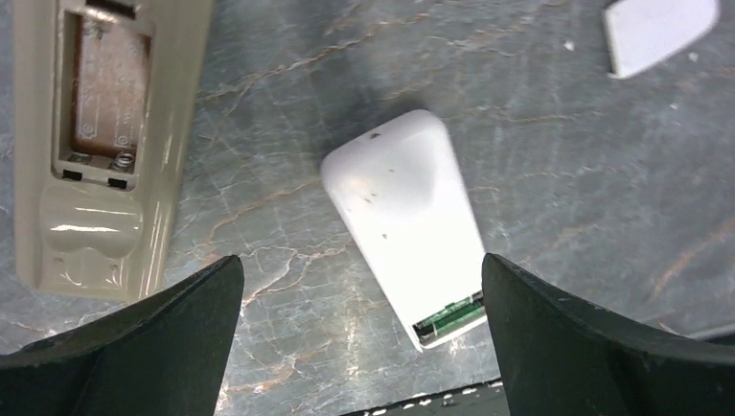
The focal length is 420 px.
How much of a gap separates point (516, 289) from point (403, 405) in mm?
200

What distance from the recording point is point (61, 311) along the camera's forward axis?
6.97 inches

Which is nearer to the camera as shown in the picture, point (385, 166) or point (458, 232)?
point (385, 166)

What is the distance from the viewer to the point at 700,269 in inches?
11.54

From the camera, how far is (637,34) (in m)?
0.179

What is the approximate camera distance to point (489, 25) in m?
0.164

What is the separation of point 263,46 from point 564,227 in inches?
7.29

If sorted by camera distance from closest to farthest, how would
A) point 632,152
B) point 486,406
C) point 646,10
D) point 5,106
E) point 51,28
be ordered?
1. point 51,28
2. point 5,106
3. point 646,10
4. point 632,152
5. point 486,406

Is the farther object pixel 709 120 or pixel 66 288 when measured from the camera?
pixel 709 120

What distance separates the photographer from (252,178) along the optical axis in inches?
6.69

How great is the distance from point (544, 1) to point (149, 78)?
0.149 metres

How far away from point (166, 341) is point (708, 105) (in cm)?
27.0

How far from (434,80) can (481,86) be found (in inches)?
0.88

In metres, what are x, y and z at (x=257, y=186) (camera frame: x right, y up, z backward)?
(-0.046, 0.009, -0.172)

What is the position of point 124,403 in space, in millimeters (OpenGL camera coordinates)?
(-45, -36, -75)

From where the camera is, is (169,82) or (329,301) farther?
(329,301)

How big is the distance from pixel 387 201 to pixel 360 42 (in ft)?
0.204

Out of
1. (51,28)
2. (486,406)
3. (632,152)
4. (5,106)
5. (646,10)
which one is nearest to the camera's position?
(51,28)

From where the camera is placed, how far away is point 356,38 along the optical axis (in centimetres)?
15.4

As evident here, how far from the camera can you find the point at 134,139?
0.141 metres

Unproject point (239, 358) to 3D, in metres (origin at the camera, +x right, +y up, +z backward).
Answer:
(-0.068, -0.080, -0.218)

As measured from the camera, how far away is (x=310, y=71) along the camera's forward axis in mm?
155

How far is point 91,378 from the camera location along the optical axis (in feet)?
0.218
